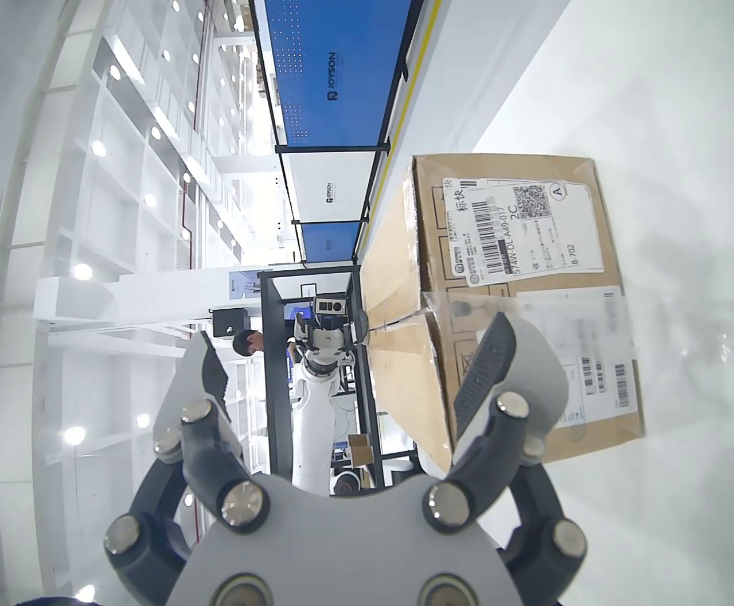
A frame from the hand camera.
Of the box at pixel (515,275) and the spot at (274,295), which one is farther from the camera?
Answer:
The spot at (274,295).
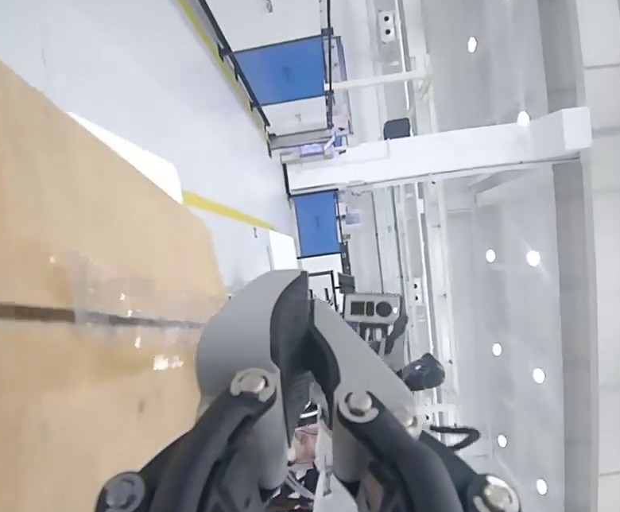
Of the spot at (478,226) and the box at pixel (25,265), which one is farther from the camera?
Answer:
The spot at (478,226).
